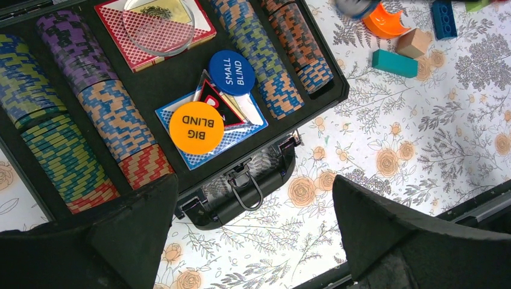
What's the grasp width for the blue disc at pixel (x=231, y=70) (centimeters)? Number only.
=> 4.8
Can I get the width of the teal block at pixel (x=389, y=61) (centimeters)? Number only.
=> 3.0
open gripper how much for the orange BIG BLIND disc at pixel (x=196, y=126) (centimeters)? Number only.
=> 4.8
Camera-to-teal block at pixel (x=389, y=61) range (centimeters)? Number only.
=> 38.4
